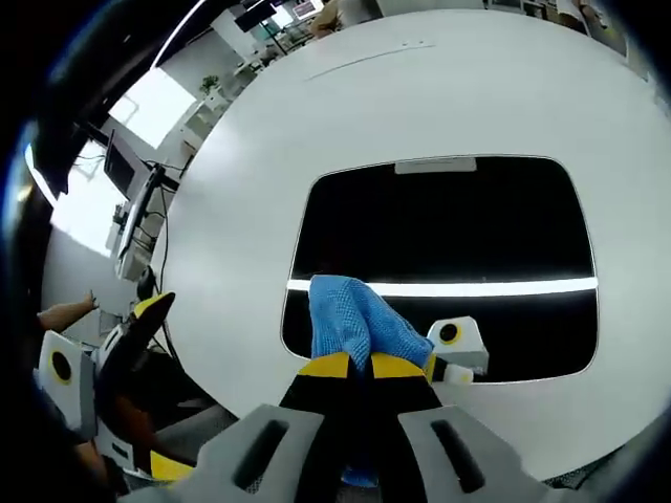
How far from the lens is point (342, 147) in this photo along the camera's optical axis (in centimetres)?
21.1

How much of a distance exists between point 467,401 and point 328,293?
0.358ft

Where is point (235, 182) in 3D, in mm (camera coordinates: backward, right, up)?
(-287, -169, 108)

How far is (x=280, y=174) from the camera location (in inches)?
9.46

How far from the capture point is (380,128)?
0.652 ft

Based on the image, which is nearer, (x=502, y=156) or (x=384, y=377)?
(x=384, y=377)

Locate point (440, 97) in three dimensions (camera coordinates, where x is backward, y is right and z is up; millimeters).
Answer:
(-182, 102, 173)

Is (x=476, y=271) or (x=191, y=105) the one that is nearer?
(x=476, y=271)

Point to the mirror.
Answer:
(440, 231)

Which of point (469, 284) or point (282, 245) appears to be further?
point (282, 245)

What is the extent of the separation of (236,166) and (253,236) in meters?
0.174

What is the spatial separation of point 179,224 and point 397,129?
44.9 centimetres

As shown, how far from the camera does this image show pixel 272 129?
30.4 cm

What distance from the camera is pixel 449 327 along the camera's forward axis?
0.375 feet

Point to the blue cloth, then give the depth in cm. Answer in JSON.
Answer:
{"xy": [351, 320], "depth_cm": 11.0}

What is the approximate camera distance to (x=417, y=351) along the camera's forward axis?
104 mm

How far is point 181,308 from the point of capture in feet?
0.843

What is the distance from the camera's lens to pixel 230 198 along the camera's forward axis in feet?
0.911

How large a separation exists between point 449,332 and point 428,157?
13.4 cm
